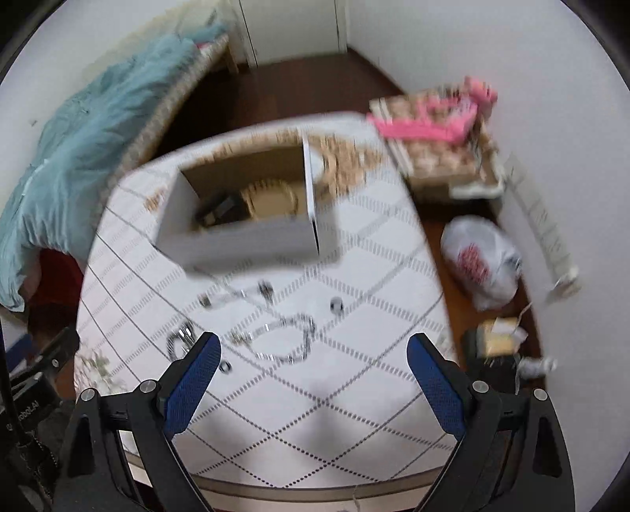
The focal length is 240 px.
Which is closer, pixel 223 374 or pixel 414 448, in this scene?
pixel 414 448

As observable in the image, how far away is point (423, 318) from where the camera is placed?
0.23 metres

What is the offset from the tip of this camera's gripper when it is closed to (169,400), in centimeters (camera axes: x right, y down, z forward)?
(-4.8, 0.6, -6.9)

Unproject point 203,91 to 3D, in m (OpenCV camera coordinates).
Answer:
(-0.939, -1.521, 1.521)

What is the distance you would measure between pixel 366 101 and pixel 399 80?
261 mm

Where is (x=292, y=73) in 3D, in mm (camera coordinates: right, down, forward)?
(-156, -1495, 1427)

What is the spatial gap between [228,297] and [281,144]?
0.19 m

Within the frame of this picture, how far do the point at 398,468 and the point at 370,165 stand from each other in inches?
14.79

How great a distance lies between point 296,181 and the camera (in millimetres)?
314

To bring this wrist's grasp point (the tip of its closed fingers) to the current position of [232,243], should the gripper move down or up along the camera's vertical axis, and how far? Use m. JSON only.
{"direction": "up", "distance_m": 0.062}

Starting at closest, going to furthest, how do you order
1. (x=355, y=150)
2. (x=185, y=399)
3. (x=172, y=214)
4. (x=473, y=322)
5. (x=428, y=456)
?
(x=185, y=399), (x=428, y=456), (x=172, y=214), (x=355, y=150), (x=473, y=322)

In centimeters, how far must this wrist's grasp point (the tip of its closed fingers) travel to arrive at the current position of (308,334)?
11.1

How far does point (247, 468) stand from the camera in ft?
0.59

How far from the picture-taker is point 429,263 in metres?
0.25

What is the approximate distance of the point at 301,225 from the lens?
22.0 cm

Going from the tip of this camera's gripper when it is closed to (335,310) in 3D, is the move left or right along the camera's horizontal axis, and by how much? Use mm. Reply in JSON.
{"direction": "right", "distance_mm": 22}

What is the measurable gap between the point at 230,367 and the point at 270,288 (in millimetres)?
96

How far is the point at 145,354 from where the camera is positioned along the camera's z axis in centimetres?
24.2

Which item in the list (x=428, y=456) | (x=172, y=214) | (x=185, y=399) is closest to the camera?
(x=185, y=399)

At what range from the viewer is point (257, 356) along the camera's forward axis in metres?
0.23

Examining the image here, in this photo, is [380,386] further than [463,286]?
No

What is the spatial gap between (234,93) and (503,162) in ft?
5.70

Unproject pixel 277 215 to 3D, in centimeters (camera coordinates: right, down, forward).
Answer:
(-4.5, -6.6, 29.7)

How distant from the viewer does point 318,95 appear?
1207 millimetres

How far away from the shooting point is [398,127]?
0.66m

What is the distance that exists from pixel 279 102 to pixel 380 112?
77.3 centimetres

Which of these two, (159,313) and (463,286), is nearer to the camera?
(159,313)
